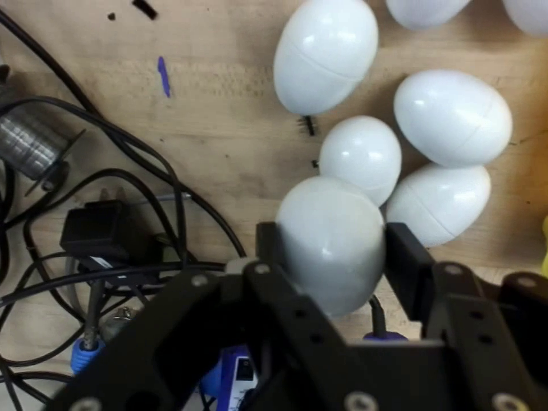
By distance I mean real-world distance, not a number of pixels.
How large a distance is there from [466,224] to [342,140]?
0.088 m

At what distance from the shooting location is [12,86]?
0.251 m

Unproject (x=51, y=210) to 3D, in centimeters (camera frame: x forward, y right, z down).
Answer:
(30.9, -16.8, 0.4)

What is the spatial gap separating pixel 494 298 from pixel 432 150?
110 millimetres

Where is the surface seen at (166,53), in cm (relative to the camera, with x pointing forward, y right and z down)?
(23.5, -6.1, -8.6)

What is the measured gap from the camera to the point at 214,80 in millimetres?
243

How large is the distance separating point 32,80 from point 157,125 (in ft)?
0.257

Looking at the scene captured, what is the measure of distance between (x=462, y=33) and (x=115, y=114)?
203 millimetres

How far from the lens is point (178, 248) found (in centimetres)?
27.0

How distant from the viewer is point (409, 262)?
0.144 meters

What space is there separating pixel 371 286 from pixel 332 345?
0.241 ft

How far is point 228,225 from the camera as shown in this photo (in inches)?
11.77

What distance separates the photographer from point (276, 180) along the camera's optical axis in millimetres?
280

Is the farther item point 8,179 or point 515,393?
point 8,179

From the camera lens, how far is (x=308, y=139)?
261 mm

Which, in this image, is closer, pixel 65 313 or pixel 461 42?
pixel 461 42

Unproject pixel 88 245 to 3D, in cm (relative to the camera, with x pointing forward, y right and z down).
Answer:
(25.5, -11.5, 2.5)

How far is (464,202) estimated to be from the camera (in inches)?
9.24

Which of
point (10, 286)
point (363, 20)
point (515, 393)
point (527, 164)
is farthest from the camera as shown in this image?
point (10, 286)

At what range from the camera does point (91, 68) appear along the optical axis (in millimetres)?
243

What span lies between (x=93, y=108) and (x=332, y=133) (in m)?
0.146

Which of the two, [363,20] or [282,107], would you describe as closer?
[363,20]

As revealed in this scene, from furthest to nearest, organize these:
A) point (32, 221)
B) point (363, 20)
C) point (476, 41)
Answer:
1. point (32, 221)
2. point (476, 41)
3. point (363, 20)
